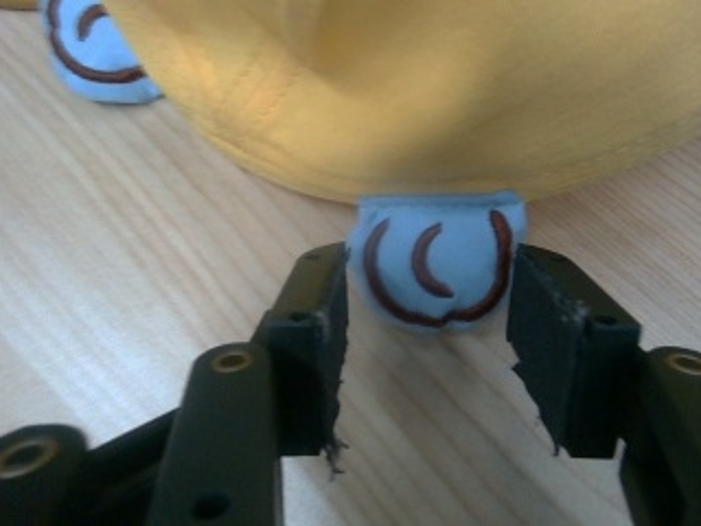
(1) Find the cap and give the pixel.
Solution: (467, 88)
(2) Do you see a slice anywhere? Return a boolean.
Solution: False
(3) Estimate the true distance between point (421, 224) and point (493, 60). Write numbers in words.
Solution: Four centimetres
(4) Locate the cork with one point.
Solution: No cork visible
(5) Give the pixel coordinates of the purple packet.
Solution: Not visible
